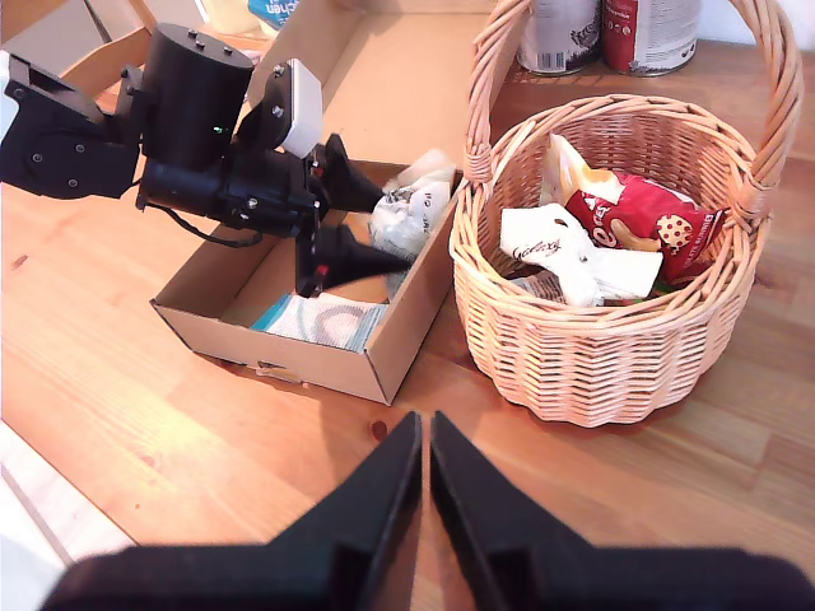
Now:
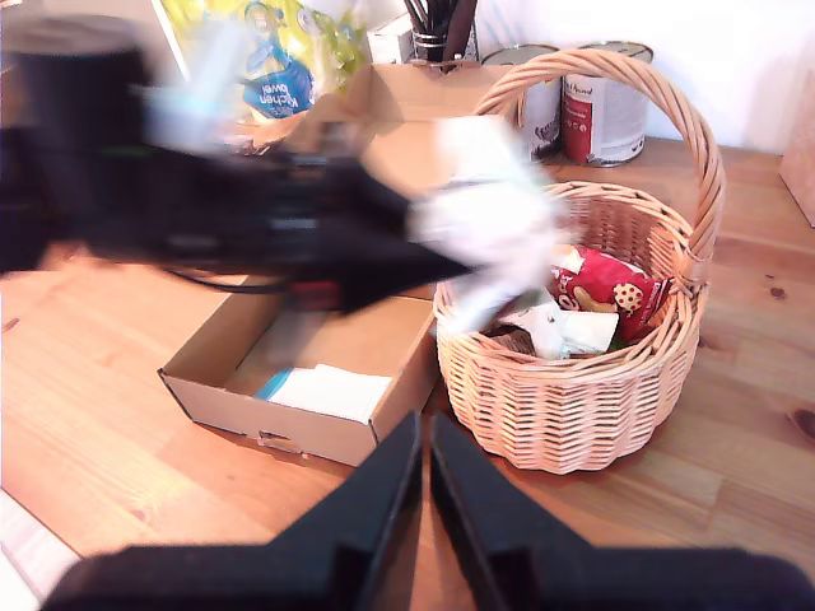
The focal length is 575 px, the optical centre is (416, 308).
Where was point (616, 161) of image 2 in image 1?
[664, 68]
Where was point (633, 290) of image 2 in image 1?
[681, 224]
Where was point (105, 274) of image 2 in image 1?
[111, 207]
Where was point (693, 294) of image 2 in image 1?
[752, 228]
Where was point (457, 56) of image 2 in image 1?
out of view
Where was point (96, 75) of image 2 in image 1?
moved
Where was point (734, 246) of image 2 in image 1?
[799, 167]
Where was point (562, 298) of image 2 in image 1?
[597, 231]
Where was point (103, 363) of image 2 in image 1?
[111, 302]
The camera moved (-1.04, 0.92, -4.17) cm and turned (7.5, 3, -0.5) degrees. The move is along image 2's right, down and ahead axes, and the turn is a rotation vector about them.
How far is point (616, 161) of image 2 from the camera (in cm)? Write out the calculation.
Same point in image 1: (664, 68)
Lens distortion: small
Corrected for the turn = (664, 68) rotated by (-7.5, -3, 0.5) degrees = (621, 158)
Shift in x = 621 − 616 = 5 px, too small to triangulate
Depth ≈ 70.7 cm
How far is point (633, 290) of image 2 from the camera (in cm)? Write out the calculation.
Same point in image 1: (681, 224)
Lens distortion: small
Corrected for the turn = (681, 224) rotated by (-7.5, -3, 0.5) degrees = (643, 303)
Shift in y = 303 − 290 = 13 px
Pixels from centre = 303 − 308 = -5 px
Depth = (focal length × move down − pixels from centre × move ahead) ÷ shift = (575 × 0.92 − (-5) × (-4.17)) ÷ 13 = (529 − 20.85) ÷ 13 = 508.15 ÷ 13 = 39.1 cm
